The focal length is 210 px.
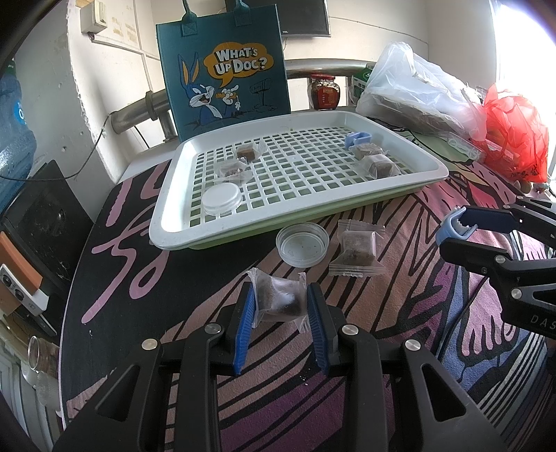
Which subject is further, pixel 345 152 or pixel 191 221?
pixel 345 152

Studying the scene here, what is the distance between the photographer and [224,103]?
38.0 centimetres

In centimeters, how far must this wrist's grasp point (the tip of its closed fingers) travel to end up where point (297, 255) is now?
4.2

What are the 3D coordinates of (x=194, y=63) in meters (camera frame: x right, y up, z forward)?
(-0.171, 0.342, 0.302)

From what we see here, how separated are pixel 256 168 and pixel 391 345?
0.766ft

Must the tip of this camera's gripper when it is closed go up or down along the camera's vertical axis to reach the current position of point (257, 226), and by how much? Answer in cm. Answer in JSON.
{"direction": "up", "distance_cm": 4.0}

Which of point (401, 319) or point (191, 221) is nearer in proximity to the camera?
point (401, 319)

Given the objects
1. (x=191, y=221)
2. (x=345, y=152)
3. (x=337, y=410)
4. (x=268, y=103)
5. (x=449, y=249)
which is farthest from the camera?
(x=268, y=103)

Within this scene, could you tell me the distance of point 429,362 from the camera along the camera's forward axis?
1.97 inches

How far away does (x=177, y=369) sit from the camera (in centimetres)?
6.1

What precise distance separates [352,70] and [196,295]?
26.56 inches

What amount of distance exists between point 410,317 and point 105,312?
25.1cm

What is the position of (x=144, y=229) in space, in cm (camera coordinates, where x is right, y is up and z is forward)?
(-15.6, 0.4, 21.1)

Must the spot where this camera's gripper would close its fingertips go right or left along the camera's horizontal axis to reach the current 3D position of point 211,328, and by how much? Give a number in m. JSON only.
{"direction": "left", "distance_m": 0.026}

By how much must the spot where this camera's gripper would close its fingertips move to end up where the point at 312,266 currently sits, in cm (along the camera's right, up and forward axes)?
(2.5, 0.9, 2.8)

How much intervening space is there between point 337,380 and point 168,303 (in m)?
0.13

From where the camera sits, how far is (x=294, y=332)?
125mm

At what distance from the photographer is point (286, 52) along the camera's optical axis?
3.776 ft

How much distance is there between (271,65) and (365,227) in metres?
0.40

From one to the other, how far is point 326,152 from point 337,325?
242 millimetres

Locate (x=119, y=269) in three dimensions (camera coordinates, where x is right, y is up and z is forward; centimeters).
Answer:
(-16.3, -3.7, 17.1)

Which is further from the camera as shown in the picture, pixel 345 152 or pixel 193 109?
pixel 193 109

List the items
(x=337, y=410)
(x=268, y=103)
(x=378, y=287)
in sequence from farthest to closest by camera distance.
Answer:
(x=268, y=103), (x=378, y=287), (x=337, y=410)

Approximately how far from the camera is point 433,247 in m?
0.15

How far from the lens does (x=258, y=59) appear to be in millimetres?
335

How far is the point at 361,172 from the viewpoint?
21.7 centimetres

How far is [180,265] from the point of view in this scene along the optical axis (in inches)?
6.73
